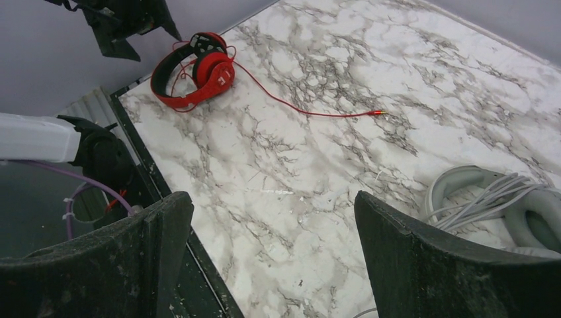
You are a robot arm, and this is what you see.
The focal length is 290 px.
To bring the tool in line with the light grey headphones, nudge it right.
